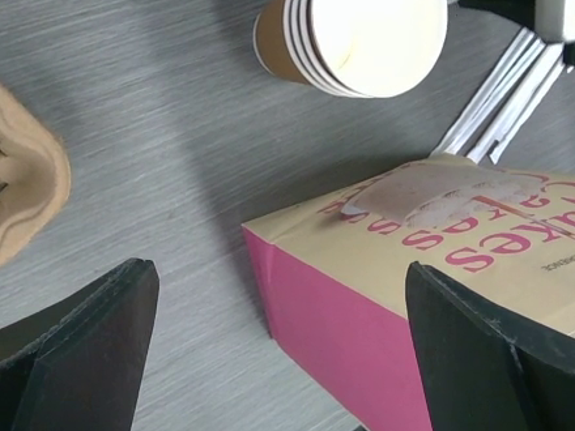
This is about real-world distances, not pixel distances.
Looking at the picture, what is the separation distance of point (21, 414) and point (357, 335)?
22.0 centimetres

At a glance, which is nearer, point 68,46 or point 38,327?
point 38,327

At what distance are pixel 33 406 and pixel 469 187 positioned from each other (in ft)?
0.979

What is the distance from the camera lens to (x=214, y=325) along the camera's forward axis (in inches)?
16.56

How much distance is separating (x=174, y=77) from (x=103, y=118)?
0.057 m

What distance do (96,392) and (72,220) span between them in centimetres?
28.2

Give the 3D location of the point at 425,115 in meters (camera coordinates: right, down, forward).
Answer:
(0.126, -0.092, 0.466)

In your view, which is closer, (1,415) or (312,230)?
(1,415)

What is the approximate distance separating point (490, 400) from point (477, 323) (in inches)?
0.53

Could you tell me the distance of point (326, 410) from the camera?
19.18 inches

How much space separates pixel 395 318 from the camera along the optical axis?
0.232 meters

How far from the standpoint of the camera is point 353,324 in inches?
10.90

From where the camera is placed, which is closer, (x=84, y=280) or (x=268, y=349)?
(x=84, y=280)

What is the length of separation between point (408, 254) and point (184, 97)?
204 millimetres

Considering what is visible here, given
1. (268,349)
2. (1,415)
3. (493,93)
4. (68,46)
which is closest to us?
(1,415)

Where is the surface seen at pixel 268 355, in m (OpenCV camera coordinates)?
(-0.016, 0.122, 0.448)

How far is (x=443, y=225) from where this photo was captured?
0.284 metres

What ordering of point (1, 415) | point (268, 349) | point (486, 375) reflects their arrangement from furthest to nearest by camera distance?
point (268, 349) → point (486, 375) → point (1, 415)

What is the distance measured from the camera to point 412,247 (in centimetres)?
27.3

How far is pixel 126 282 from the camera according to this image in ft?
0.394

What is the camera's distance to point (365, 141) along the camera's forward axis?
445 millimetres

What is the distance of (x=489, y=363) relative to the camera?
0.088 m

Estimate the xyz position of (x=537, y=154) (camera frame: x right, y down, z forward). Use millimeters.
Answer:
(265, -64, 537)
